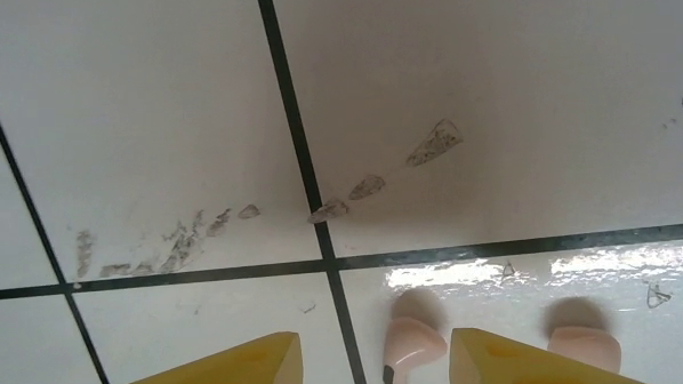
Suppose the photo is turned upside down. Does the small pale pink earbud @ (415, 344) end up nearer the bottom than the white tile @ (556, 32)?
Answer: no
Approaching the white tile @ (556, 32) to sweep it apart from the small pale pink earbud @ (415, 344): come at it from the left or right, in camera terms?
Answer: left
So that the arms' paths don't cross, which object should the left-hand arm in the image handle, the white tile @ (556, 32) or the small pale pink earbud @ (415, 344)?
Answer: the small pale pink earbud
